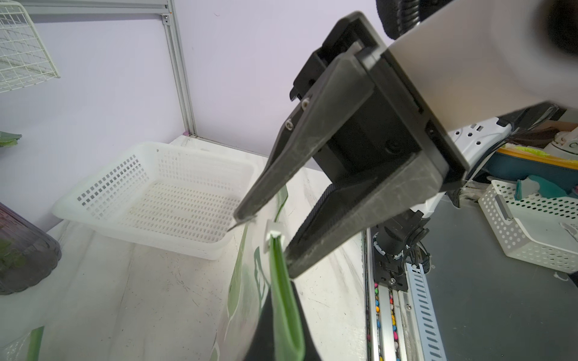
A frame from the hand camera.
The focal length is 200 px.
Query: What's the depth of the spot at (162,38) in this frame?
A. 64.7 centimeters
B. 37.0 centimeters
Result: A
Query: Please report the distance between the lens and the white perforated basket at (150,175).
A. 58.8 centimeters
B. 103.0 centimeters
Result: A
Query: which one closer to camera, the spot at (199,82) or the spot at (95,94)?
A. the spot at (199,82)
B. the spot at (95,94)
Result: B
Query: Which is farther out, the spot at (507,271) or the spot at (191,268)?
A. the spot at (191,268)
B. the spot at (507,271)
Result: B
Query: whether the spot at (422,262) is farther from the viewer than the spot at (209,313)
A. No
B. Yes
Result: B
